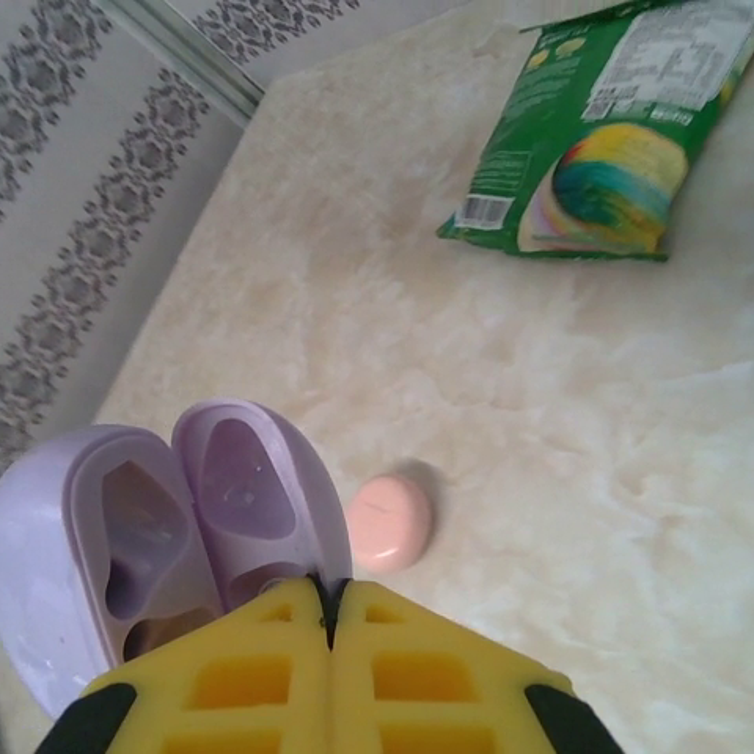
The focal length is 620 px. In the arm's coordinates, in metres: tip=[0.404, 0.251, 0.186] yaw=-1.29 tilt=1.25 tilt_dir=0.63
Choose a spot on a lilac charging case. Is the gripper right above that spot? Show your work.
Lilac charging case: at (121, 538)
Spot straight below the gripper: (732, 730)
Gap right in the picture ≈ -0.011 m
Gap up in the picture ≈ 0.006 m
Picture right, in the arm's axes = (cos(yaw), sin(yaw)) = (cos(-1.29), sin(-1.29)) = (0.277, -0.961)
Picture up, in the arm's axes = (-sin(yaw), cos(yaw)) = (0.961, 0.277)
Move = gap right × picture right + gap up × picture up = -0.011 × (0.277, -0.961) + 0.006 × (0.961, 0.277) = (0.003, 0.012) m
Goal = tip + move = (0.404, 0.251) + (0.003, 0.012) = (0.407, 0.263) m
Length of the move = √(0.003² + 0.012²) = 0.012 m
Lined up (within 0.02 m)? 0.012 < 0.02, so yes
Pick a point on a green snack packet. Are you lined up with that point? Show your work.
Green snack packet: at (624, 87)
Spot straight below the gripper: (732, 730)
Gap right in the picture ≈ 0.062 m (measured parallel to the ground, though from here the point appears left of the landing spot)
Gap up in the picture ≈ 0.260 m
Picture right, in the arm's axes = (cos(yaw), sin(yaw)) = (cos(-1.29), sin(-1.29)) = (0.277, -0.961)
Picture up, in the arm's axes = (-sin(yaw), cos(yaw)) = (0.961, 0.277)
Move = gap right × picture right + gap up × picture up = 0.062 × (0.277, -0.961) + 0.260 × (0.961, 0.277) = (0.267, 0.012) m
Goal = tip + move = (0.404, 0.251) + (0.267, 0.012) = (0.671, 0.263) m
Length of the move = √(0.267² + 0.012²) = 0.267 m
Lined up (within 0.02 m)? 0.267 ≥ 0.02, so no
